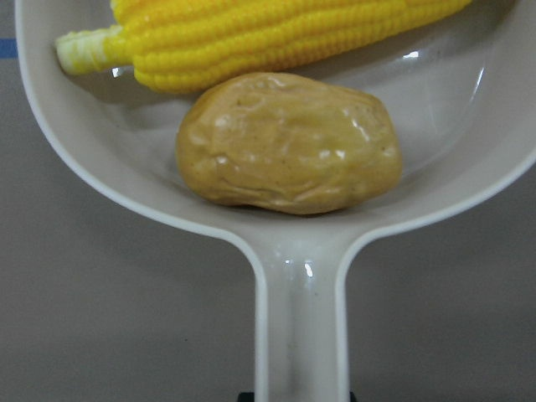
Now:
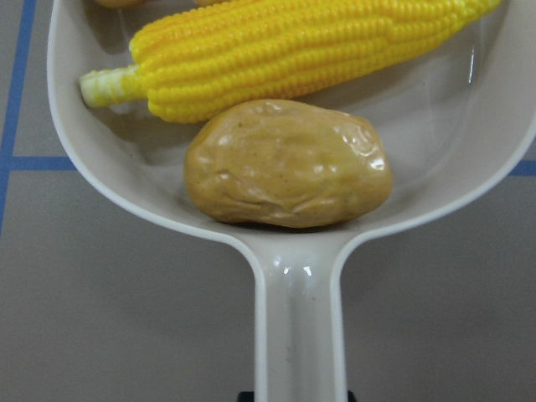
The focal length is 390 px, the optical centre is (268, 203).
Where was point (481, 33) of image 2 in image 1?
out of view
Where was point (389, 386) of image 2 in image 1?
[374, 296]
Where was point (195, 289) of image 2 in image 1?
hidden
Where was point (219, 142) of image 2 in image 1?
moved
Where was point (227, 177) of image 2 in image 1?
moved
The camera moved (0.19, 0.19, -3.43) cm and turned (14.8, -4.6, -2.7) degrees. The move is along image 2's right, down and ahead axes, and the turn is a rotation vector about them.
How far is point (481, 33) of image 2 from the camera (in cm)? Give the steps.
In image 1: out of view, so can't triangulate
Depth by eye ≈ 20.6 cm
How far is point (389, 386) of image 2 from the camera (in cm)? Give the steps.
In image 1: (374, 296)
Lens distortion: small
Without the rotation = (374, 296) rotated by (-14.8, 4.6, 2.7) degrees = (414, 423)
Disparity in y = 423 - 386 = 37 px
Pixels from centre = 423 - 203 = 220 px
Depth = (focal length * move down - pixels from centre * move ahead) / disparity = (390 * 0.19 - 220 * (-3.43)) / 37 = (74.1 - (-754.6)) / 37 = 828.7 / 37 = 22.4 cm
